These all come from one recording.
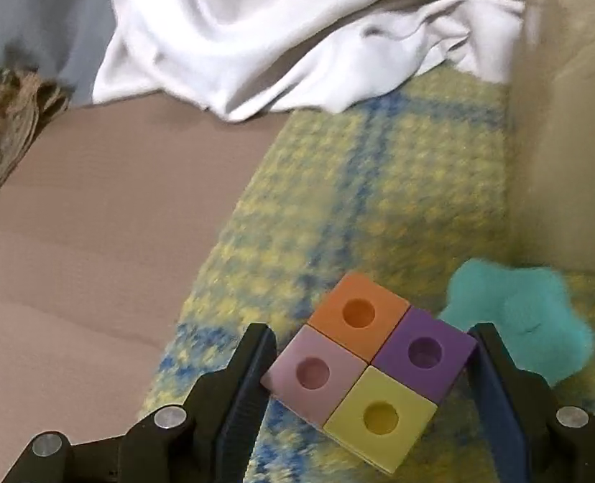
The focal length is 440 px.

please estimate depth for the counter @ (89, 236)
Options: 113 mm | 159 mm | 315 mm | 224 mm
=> 315 mm
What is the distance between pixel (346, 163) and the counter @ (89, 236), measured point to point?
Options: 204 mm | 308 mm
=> 204 mm
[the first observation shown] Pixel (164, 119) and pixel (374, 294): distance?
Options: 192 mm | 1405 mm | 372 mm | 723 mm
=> 372 mm
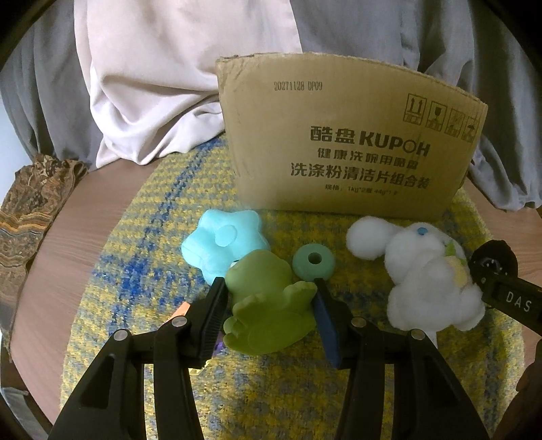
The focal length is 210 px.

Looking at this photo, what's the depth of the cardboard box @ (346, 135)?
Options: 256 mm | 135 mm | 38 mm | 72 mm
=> 135 mm
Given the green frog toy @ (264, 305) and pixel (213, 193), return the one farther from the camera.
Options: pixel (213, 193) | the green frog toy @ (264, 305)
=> pixel (213, 193)
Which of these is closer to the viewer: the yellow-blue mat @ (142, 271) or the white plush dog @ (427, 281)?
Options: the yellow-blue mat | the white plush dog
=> the white plush dog
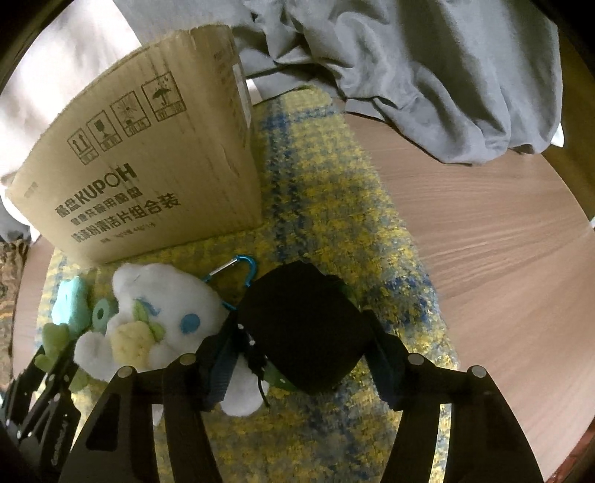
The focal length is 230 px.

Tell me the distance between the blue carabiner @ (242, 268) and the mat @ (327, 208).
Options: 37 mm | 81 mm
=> 81 mm
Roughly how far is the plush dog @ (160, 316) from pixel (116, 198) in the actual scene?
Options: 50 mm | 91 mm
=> 91 mm
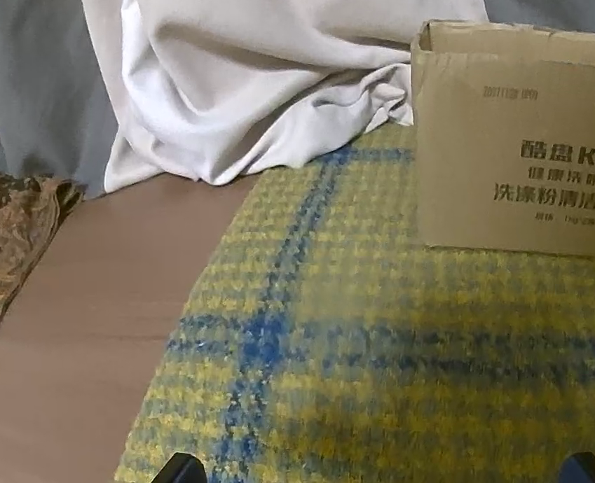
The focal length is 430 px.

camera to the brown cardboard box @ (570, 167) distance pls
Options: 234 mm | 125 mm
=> 234 mm
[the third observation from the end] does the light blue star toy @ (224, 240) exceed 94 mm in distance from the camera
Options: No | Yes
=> Yes
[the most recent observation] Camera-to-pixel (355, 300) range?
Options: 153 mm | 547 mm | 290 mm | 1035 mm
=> 290 mm
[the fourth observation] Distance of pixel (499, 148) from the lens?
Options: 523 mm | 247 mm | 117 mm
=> 247 mm
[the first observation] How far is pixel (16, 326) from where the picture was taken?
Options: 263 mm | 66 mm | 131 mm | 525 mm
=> 263 mm
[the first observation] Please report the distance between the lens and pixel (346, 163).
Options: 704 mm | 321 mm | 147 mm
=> 321 mm
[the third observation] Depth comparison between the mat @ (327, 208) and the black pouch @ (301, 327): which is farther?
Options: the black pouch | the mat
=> the mat
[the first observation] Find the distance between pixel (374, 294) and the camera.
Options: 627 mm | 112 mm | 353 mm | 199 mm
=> 112 mm
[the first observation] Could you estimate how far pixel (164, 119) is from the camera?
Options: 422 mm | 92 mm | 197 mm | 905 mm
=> 422 mm
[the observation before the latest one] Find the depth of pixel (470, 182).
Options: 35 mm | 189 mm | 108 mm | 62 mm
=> 189 mm
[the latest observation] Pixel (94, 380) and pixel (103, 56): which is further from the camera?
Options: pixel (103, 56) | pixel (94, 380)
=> pixel (103, 56)
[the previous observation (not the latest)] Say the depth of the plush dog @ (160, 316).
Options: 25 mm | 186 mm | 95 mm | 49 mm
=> 95 mm
